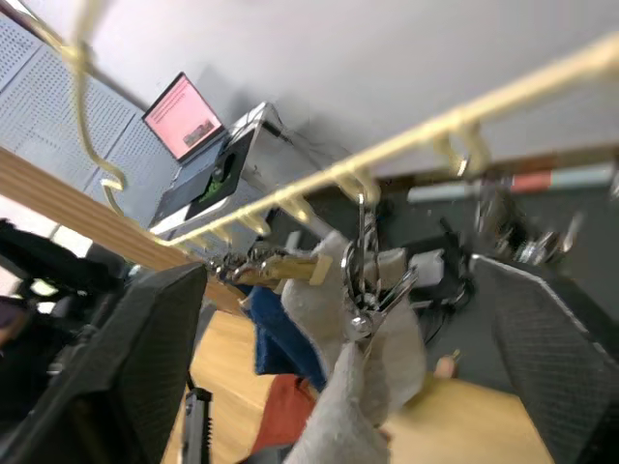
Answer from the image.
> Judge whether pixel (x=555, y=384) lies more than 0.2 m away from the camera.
no
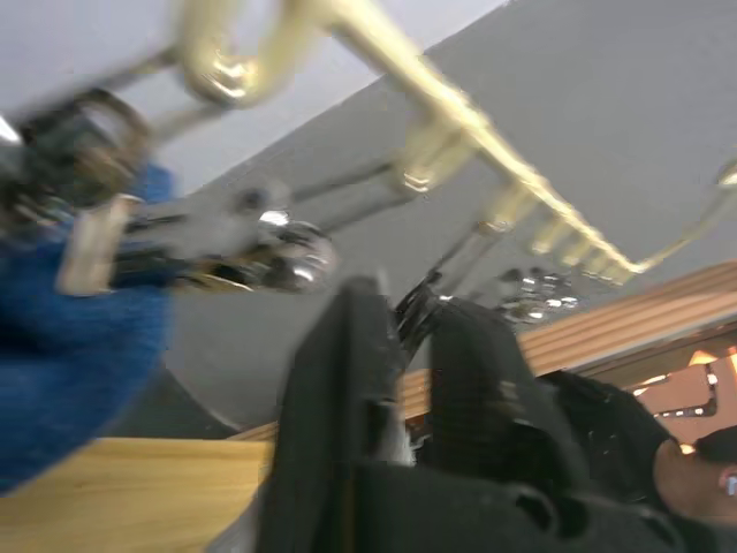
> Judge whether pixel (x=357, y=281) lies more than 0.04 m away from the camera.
yes
